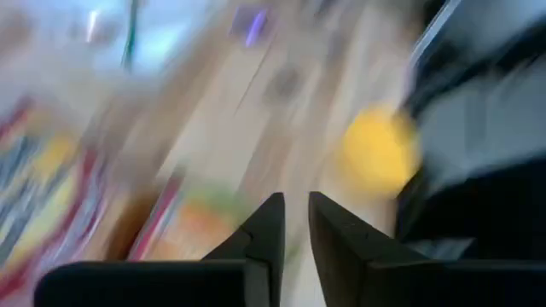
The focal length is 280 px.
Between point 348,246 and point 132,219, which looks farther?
point 132,219

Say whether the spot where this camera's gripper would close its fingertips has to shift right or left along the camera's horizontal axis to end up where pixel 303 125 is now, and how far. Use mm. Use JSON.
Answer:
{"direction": "right", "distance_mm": 30}

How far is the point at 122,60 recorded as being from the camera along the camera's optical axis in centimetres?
31.3

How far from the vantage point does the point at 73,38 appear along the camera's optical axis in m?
0.300

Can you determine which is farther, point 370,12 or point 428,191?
point 370,12

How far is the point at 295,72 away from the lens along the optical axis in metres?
0.420

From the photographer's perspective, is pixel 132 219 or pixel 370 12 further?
pixel 370 12

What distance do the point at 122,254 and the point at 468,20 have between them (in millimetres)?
809

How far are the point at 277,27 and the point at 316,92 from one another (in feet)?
0.400

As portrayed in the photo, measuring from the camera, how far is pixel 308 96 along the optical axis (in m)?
0.414

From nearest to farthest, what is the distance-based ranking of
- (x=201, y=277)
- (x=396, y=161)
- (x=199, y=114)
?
1. (x=201, y=277)
2. (x=199, y=114)
3. (x=396, y=161)

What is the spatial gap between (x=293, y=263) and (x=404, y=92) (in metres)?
0.383

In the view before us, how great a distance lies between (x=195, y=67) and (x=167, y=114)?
0.255 ft

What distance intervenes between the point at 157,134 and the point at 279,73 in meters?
0.196

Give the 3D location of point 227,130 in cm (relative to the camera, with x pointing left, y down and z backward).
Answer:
(5.8, -3.1, -34.2)

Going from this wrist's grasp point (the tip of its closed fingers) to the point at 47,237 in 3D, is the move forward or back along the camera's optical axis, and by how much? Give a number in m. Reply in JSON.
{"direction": "forward", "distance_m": 0.042}

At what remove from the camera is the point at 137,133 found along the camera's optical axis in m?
0.297

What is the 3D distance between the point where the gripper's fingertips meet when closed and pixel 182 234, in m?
0.099

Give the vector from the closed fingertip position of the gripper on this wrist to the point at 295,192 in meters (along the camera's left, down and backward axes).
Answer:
(-0.016, 0.027, -0.243)

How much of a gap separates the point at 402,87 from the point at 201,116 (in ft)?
1.264

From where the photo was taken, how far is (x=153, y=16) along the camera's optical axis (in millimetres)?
343

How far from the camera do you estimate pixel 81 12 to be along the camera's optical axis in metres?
0.307

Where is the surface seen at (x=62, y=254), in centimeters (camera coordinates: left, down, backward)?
(11.9, 5.5, -15.3)

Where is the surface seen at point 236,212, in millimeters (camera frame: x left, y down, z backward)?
(43, 64, -313)

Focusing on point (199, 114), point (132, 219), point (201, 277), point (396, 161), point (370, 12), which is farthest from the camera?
point (370, 12)

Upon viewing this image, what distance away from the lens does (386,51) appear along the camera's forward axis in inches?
21.11

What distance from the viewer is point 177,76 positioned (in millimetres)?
338
